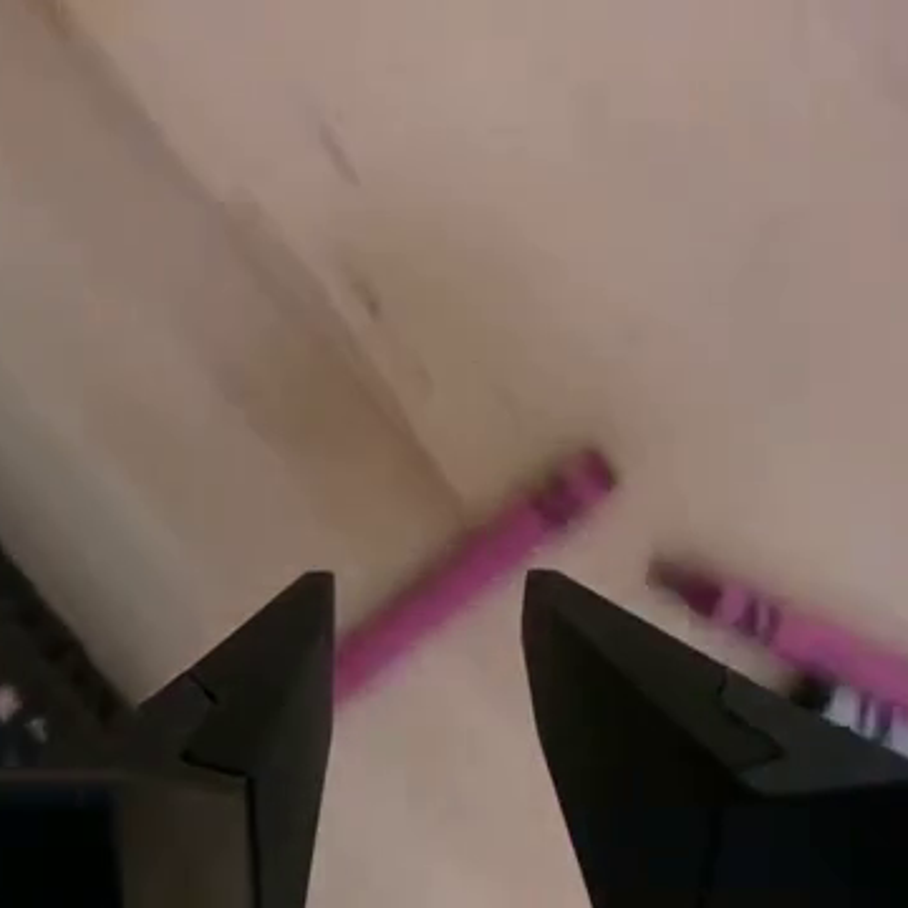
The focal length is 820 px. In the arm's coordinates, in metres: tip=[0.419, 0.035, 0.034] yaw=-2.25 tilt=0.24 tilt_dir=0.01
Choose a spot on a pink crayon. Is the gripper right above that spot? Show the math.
Pink crayon: at (493, 553)
Where the gripper would land: (454, 526)
Error right in the image: about 0.008 m
Error up in the image: about -0.003 m
Image right, in the arm's axes = (cos(yaw), sin(yaw)) = (cos(-2.25), sin(-2.25)) = (-0.628, -0.778)
Image up, in the arm's axes = (-sin(yaw), cos(yaw)) = (0.778, -0.628)
Move = error right * image right + error up * image up = 0.008 * (-0.628, -0.778) + (-0.003) * (0.778, -0.628) = (-0.007, -0.004) m
New position = tip + move = (0.419, 0.035) + (-0.007, -0.004) = (0.412, 0.031) m
Distance to move = sqrt((-0.007)^2 + (-0.004)^2) = 0.008 m
Lined up (within 0.02 m)? 0.008 < 0.02, so yes
